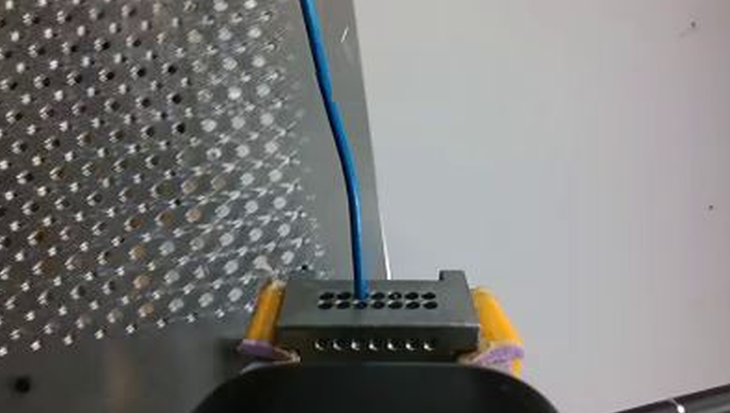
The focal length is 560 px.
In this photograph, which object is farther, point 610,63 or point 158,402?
point 610,63

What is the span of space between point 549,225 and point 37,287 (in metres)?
0.89

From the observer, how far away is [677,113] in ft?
3.78

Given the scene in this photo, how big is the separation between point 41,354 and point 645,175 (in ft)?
3.63

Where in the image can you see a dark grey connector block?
(378, 312)

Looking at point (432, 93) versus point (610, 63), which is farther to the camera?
point (610, 63)

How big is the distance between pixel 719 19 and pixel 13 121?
1308mm

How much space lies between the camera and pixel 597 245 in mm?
1097

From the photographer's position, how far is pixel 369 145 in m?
0.41

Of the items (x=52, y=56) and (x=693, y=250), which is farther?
(x=693, y=250)

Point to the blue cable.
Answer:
[347, 169]

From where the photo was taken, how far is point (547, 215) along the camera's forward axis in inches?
41.62

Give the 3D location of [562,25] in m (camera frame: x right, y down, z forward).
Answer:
(0.364, -0.335, 1.038)

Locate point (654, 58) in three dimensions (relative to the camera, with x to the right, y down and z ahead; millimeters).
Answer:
(590, -301, 1142)

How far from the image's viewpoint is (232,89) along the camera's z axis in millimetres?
393

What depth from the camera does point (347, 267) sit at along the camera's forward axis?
409 millimetres

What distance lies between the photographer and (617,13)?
3.691 ft

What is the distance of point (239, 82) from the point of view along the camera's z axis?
39.3 cm

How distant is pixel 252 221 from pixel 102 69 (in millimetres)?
140
